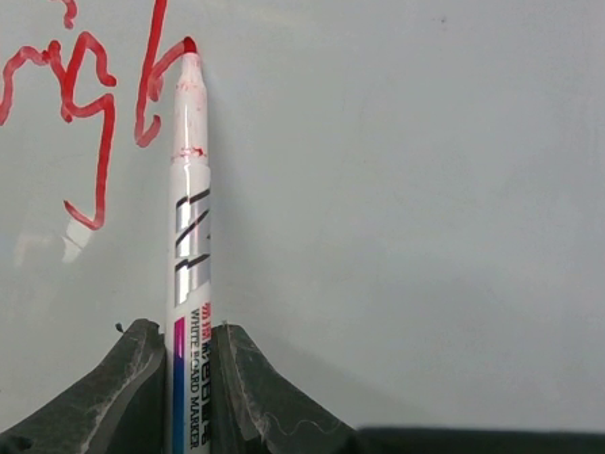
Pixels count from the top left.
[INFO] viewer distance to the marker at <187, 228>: 12.7cm
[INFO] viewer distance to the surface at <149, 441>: 9.0cm
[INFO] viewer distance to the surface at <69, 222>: 16.3cm
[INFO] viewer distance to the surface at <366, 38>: 14.5cm
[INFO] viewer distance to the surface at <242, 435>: 7.4cm
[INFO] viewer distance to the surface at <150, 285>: 17.0cm
